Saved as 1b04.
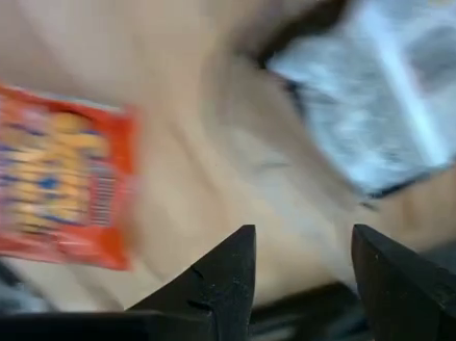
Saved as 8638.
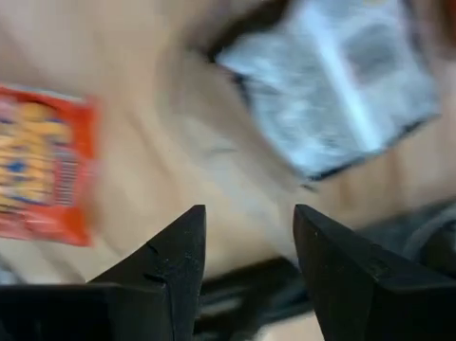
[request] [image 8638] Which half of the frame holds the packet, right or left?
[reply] left
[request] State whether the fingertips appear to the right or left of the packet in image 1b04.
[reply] right
